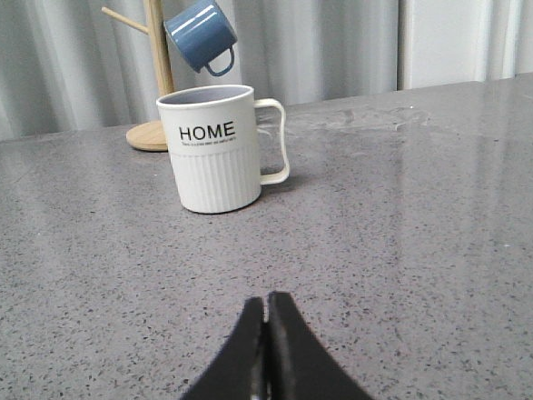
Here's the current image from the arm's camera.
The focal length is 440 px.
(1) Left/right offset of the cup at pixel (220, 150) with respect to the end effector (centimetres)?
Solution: left: 3.7 centimetres
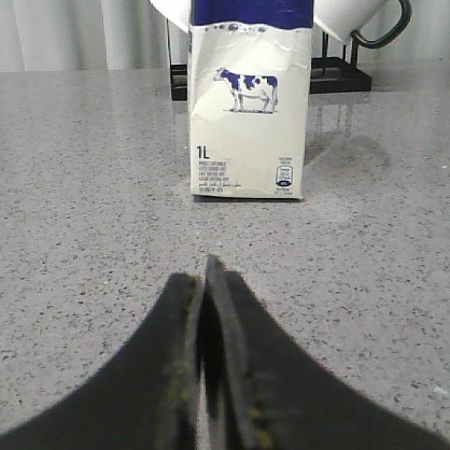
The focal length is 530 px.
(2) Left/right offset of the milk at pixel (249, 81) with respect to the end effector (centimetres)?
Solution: right: 3.2 centimetres
